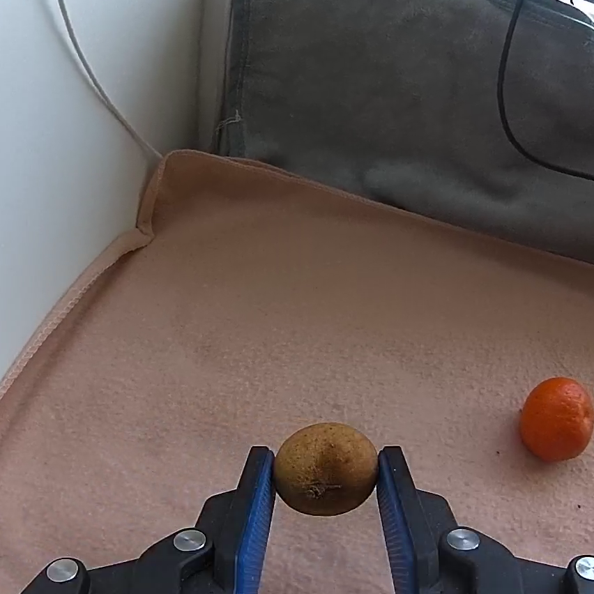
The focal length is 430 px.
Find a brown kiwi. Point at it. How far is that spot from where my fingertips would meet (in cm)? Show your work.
Where the fingertips would meet: pixel (326, 460), depth ≈ 13.1 cm
Brown kiwi: pixel (325, 468), depth ≈ 10.6 cm
Forward = object depth − fingertip depth = 10.6 − 13.1 = -2.5 cm
Right of the fingertips ≈ 0.0 cm
Down from the fingertips ≈ -0.4 cm
Total distance = √(forward² + right² + down²) = √((-2.5)² + 0.0² + (-0.4)²) = 2.5 cm
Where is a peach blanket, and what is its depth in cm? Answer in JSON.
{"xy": [265, 318], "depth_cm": 22.8}
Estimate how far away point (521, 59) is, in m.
0.211
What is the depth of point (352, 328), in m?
0.233
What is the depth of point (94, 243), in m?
0.218
